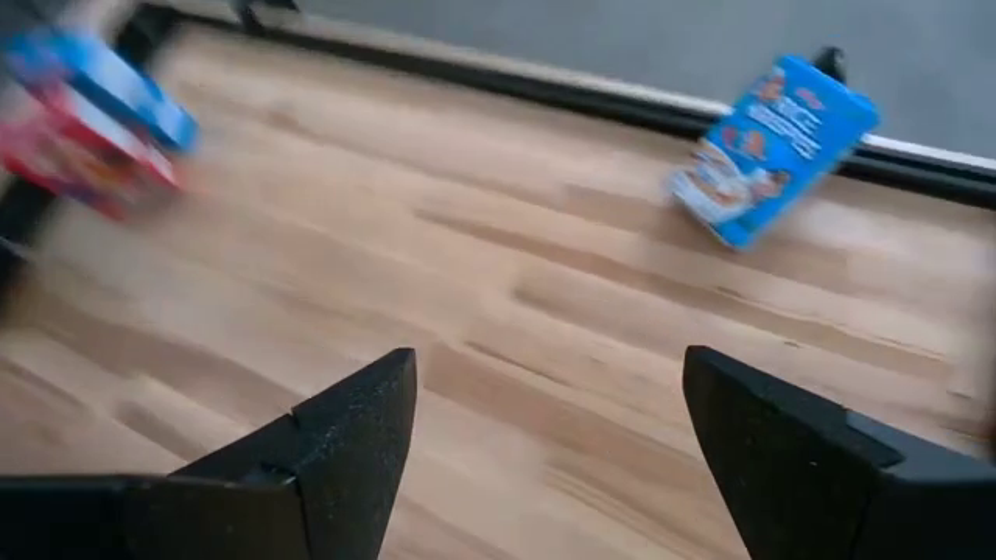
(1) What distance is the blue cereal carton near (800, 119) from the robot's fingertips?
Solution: about 0.332 meters
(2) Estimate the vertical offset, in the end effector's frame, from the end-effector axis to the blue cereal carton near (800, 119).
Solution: up: 0.039 meters
